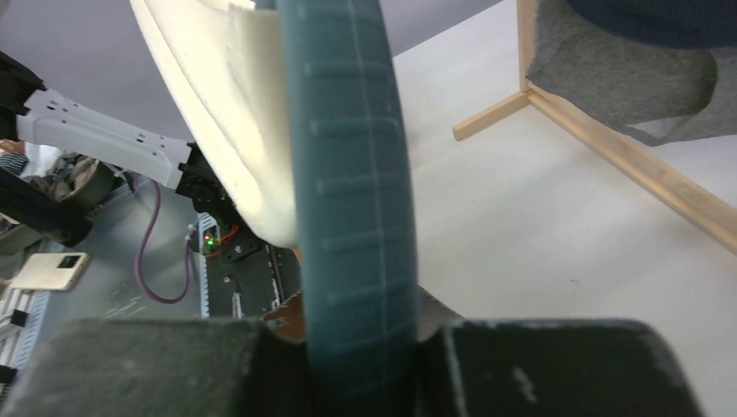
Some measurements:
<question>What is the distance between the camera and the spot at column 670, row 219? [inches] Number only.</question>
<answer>17</answer>
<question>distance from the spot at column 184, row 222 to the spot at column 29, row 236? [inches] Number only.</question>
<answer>16</answer>
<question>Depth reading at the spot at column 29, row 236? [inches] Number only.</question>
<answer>33</answer>
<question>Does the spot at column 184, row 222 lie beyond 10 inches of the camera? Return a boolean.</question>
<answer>True</answer>
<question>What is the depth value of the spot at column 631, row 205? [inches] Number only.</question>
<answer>18</answer>
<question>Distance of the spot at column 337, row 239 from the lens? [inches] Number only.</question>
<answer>2</answer>
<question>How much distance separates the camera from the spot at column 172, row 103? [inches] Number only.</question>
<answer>32</answer>
